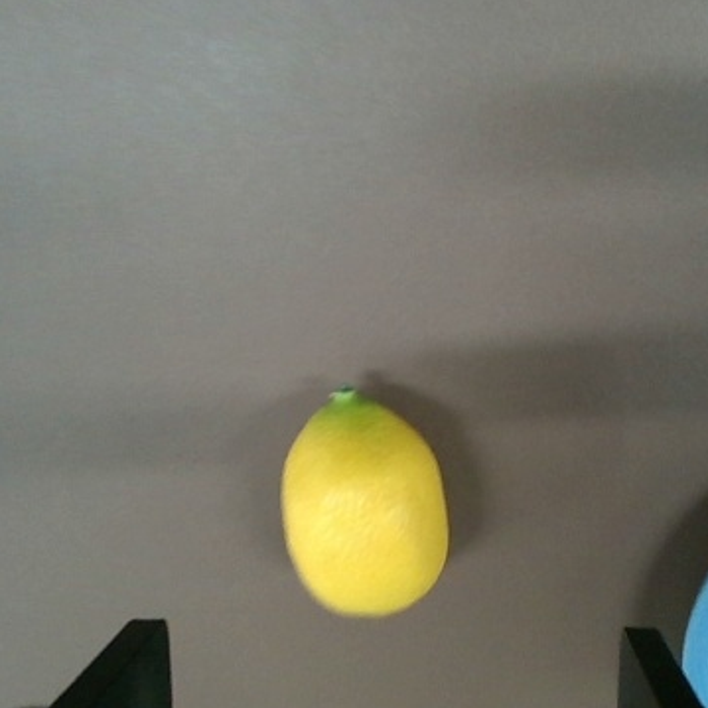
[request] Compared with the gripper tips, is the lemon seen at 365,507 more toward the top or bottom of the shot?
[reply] Top
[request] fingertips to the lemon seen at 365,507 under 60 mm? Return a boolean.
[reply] False
